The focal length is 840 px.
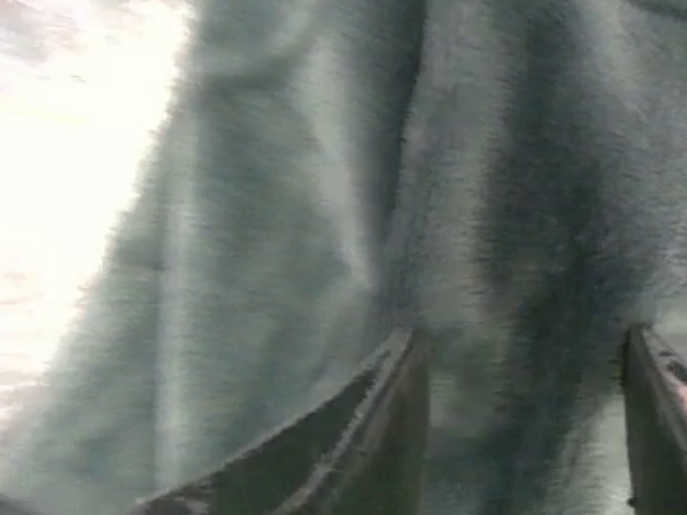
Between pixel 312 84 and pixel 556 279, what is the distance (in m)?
0.08

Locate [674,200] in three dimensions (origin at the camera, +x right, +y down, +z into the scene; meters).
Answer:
(0.064, -0.011, 0.154)

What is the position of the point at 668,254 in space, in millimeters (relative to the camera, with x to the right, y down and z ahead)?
(62, 0, 153)

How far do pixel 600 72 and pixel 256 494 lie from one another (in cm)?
11.6

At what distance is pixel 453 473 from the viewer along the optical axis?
0.533 ft

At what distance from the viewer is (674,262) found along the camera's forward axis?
0.15 meters

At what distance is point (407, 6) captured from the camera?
20.7 cm

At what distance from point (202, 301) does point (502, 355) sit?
7.9cm

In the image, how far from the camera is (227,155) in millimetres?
204

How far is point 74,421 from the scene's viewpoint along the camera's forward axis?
10.19 inches

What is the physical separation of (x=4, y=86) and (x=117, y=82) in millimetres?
26

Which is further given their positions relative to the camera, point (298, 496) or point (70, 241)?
point (70, 241)

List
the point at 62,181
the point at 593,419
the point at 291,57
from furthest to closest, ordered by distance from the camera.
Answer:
the point at 62,181 > the point at 291,57 > the point at 593,419

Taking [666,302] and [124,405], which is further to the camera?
[124,405]

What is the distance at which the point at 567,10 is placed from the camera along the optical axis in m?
0.17

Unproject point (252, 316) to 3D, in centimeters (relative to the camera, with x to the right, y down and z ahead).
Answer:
(-2.0, 1.4, 20.8)

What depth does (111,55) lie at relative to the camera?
0.738 feet

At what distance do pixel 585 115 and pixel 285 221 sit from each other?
0.08 metres

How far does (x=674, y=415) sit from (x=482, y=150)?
8.5 cm

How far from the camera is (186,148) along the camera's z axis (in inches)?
8.14

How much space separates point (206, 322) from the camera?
8.25 inches

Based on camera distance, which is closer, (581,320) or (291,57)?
(581,320)

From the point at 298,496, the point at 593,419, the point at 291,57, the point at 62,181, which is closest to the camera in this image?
the point at 298,496
